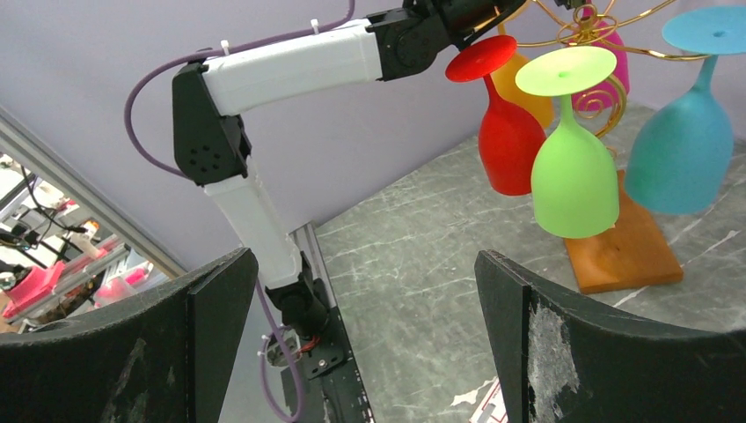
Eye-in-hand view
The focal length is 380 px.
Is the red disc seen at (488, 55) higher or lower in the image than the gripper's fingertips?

higher

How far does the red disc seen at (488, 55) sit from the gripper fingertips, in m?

0.316m

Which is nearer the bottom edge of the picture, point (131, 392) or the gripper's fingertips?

point (131, 392)

